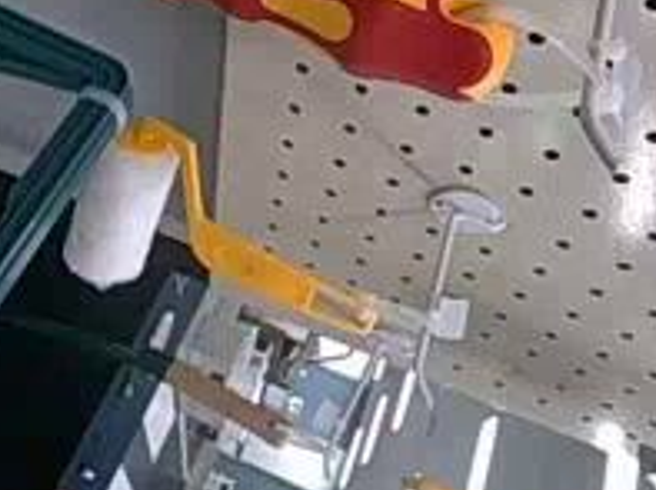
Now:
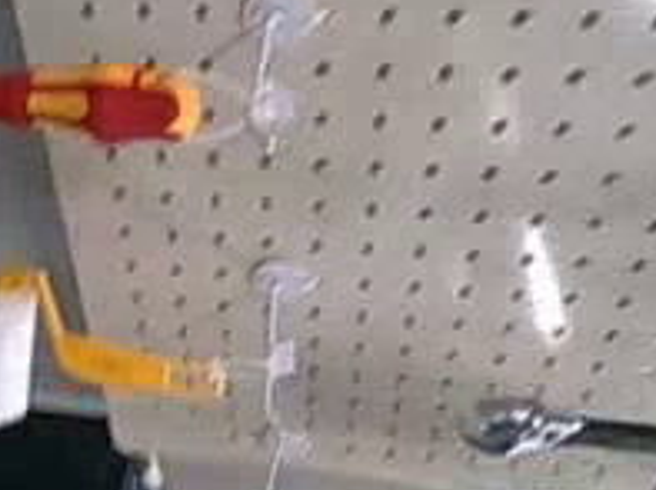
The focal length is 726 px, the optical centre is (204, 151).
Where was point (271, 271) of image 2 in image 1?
[457, 199]
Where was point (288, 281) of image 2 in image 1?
[472, 215]
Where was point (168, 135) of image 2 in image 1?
[460, 96]
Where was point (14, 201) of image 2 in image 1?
[167, 27]
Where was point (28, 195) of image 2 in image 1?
[185, 24]
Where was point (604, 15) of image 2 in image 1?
out of view
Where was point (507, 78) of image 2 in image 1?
out of view
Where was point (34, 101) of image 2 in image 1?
out of view
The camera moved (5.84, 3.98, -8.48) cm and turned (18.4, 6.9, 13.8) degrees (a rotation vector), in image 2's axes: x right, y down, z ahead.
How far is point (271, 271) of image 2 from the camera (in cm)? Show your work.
In image 1: (457, 199)
Lens distortion: small
Corrected for the turn = (457, 199) rotated by (-18.4, -6.9, -13.8) degrees = (408, 383)
Parallax in x = 408 − 271 = 137 px
Pixels from centre = 408 − 204 = 204 px
Depth = (focal length × move right − pixels from centre × move ahead) ÷ parallax = (726 × 5.84 − 204 × (-8.48)) ÷ 137 = (4239.84 − (-1729.92)) ÷ 137 = 5969.76 ÷ 137 = 43.6 cm
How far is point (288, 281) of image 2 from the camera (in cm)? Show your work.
In image 1: (472, 215)
Lens distortion: small
Corrected for the turn = (472, 215) rotated by (-18.4, -6.9, -13.8) degrees = (427, 396)
Parallax in x = 427 − 288 = 139 px
Pixels from centre = 427 − 204 = 223 px
Depth = (focal length × move right − pixels from centre × move ahead) ÷ parallax = (726 × 5.84 − 223 × (-8.48)) ÷ 139 = (4239.84 − (-1891.04)) ÷ 139 = 6130.88 ÷ 139 = 44.1 cm
